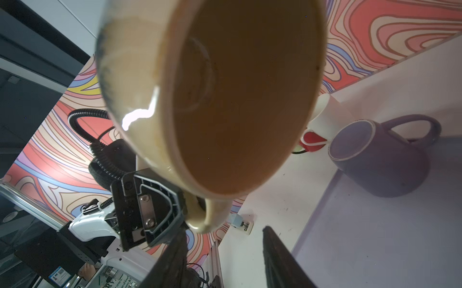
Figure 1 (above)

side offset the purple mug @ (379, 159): right 0.22 metres
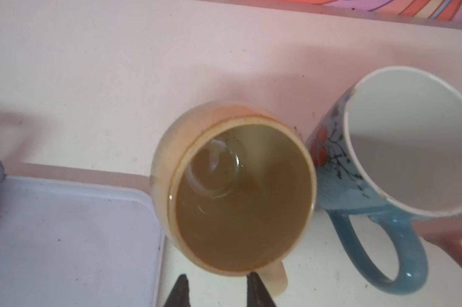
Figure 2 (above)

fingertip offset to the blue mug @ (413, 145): right 0.14 metres / up 0.03 metres / forward 0.08 metres
